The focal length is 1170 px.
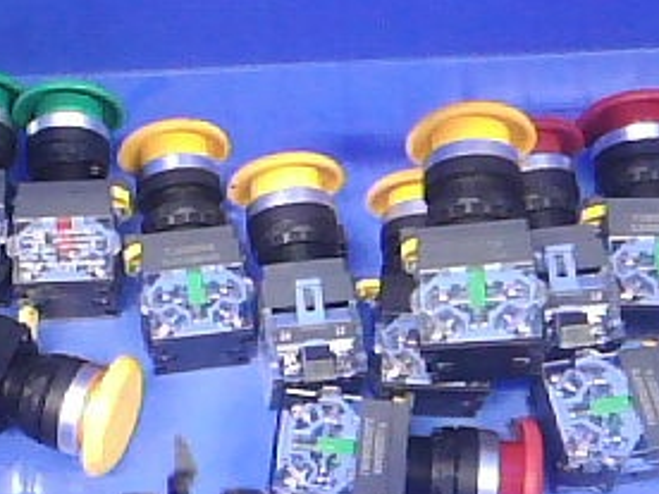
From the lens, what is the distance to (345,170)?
1.371ft

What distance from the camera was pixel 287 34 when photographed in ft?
1.388

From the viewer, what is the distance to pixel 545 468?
36.6 cm

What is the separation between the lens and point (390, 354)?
1.170 feet

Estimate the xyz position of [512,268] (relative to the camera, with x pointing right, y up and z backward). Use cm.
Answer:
(5.1, -0.6, -34.1)

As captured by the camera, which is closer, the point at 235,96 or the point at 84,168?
the point at 84,168

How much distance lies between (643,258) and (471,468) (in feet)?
0.295

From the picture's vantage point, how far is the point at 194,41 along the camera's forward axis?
16.59 inches

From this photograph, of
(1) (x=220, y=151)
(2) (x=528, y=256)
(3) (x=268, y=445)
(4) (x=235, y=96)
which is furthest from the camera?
(4) (x=235, y=96)

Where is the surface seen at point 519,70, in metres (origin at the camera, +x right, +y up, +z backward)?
(0.068, 0.064, -0.444)

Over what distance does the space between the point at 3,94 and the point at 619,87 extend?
0.716ft

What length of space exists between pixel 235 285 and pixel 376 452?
0.219 feet

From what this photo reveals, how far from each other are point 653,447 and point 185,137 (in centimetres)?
17.2

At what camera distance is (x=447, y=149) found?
361 millimetres

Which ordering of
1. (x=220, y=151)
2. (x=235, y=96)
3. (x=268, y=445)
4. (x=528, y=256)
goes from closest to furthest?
(x=528, y=256), (x=268, y=445), (x=220, y=151), (x=235, y=96)

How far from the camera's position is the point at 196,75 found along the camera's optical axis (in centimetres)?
43.3

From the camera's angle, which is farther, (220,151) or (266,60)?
(266,60)

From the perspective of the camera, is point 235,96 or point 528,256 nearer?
point 528,256

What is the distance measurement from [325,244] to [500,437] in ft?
0.259

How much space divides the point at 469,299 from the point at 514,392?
5.3 cm

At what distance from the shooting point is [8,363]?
1.133ft

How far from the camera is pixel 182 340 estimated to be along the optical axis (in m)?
0.359

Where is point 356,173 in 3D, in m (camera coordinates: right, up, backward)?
(0.009, 0.026, -0.418)
